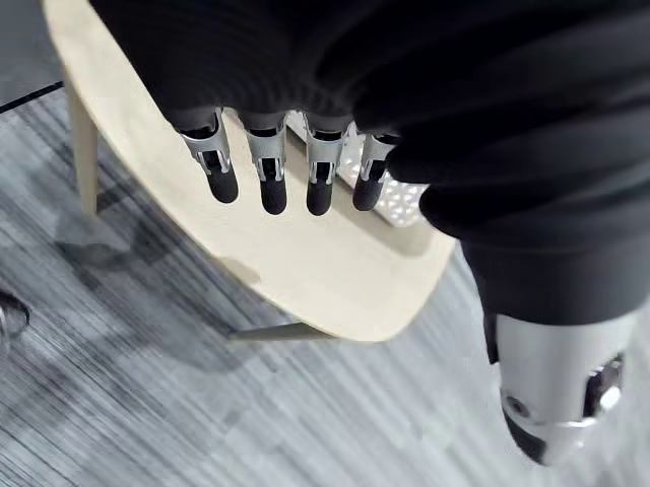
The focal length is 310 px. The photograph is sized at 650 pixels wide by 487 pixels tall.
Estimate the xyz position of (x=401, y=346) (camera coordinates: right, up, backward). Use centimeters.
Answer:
(17.8, -24.3, -79.2)

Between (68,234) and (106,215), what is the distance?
0.189 ft

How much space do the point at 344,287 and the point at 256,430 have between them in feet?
1.543

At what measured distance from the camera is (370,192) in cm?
14.1

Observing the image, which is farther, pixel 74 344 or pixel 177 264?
pixel 177 264

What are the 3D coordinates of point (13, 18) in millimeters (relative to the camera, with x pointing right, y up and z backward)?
(-356, 261, -330)

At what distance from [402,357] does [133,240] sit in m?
0.649

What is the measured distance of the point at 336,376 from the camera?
67.9cm

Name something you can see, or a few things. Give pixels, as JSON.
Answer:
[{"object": "rounded pale wooden seat", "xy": [304, 274]}]

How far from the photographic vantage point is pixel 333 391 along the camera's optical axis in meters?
0.669

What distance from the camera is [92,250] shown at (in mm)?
486

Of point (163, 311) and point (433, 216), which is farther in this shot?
point (163, 311)

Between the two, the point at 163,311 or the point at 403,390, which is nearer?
the point at 163,311

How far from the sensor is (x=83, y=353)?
18.16 inches

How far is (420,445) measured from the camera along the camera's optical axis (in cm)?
77.1

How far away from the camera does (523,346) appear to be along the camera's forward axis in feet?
0.210

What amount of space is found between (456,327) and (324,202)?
34.68 inches

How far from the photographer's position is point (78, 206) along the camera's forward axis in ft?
1.596
